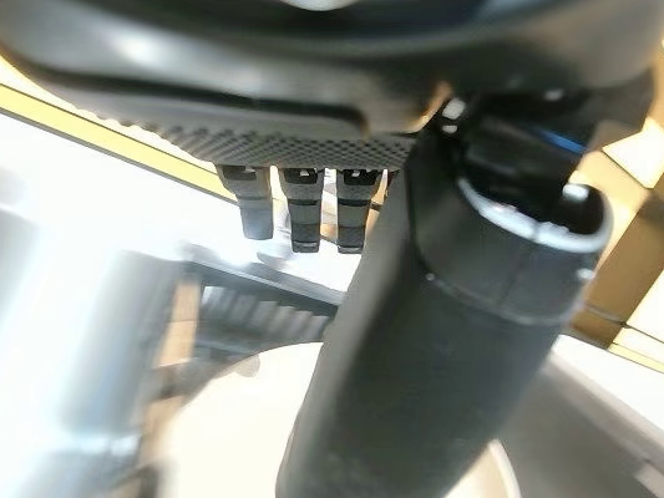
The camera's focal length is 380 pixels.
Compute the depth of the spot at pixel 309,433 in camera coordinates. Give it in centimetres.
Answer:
Roughly 6.6 centimetres.
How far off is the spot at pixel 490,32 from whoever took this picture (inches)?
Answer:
The spot at pixel 490,32 sits about 1.8 inches away.
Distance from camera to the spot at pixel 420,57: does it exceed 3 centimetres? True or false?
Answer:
True.
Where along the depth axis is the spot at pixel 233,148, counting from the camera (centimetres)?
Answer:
It's 7.5 centimetres away.
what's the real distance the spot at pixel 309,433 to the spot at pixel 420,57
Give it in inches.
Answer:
Roughly 2.4 inches.
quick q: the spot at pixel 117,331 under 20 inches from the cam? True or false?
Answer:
True.
